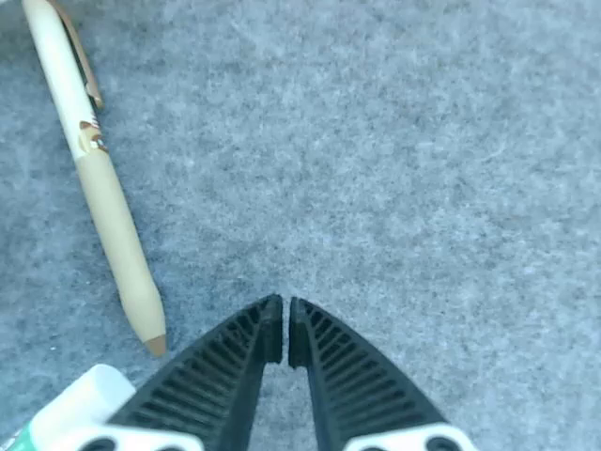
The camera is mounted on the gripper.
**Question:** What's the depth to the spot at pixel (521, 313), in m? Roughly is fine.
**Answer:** roughly 0.13 m

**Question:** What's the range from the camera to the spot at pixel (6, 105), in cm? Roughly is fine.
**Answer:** roughly 15 cm

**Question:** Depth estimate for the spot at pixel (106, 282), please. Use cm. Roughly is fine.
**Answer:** roughly 14 cm

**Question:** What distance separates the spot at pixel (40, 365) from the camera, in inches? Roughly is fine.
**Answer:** roughly 5 in

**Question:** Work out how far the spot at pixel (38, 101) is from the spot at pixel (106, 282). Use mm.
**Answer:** roughly 68 mm

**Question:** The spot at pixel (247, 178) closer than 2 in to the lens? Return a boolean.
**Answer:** false

